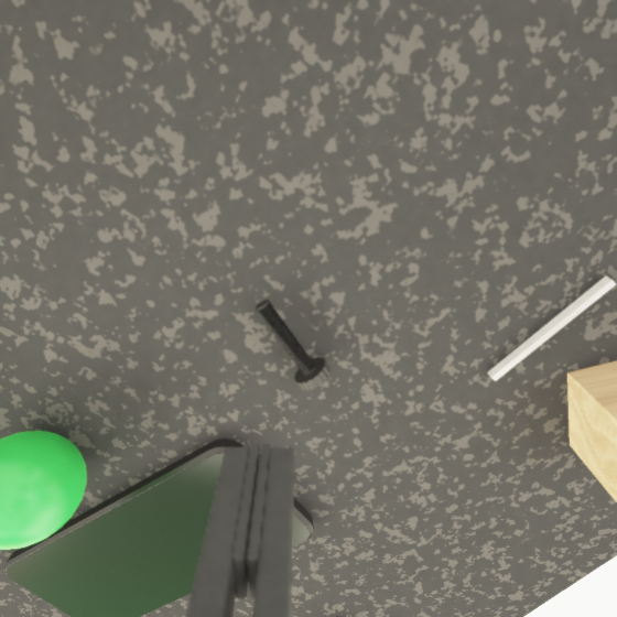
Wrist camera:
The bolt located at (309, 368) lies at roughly 15 centimetres from the camera.
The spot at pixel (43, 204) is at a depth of 13 centimetres.
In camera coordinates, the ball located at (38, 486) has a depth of 15 centimetres.
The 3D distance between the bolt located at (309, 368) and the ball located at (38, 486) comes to 11 centimetres.
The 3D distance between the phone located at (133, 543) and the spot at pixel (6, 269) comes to 14 centimetres.
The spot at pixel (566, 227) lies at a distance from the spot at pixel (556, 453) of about 11 centimetres.
